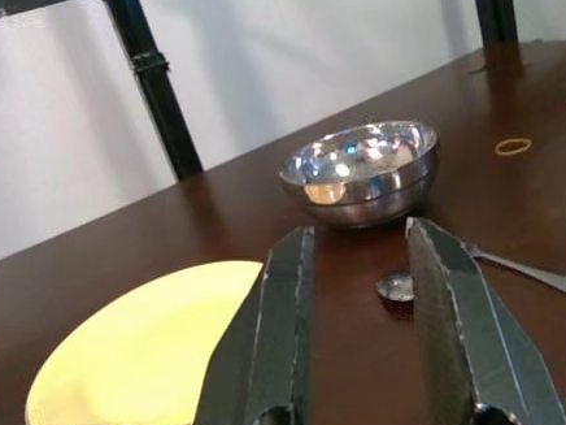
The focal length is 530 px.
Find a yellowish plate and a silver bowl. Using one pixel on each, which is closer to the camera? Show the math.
Yellowish plate: at (126, 372), depth ≈ 39.7 cm
Silver bowl: at (336, 187), depth ≈ 46.9 cm
Comparison: 39.7 < 46.9
Answer: yellowish plate
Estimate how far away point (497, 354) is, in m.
0.071
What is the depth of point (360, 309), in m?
0.388
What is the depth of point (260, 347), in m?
0.073
